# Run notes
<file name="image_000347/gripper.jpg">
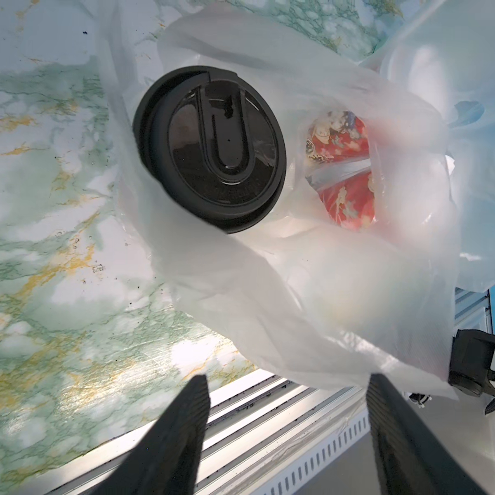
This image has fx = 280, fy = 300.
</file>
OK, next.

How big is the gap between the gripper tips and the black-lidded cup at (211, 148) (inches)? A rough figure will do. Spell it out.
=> Five inches.
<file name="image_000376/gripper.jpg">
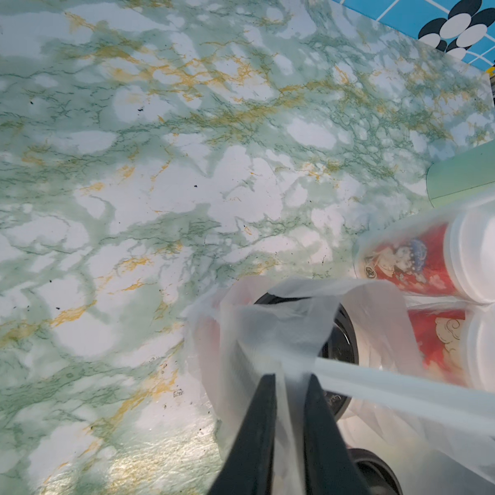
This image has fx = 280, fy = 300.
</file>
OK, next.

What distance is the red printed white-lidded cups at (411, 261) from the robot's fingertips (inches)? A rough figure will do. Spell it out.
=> Eleven inches.
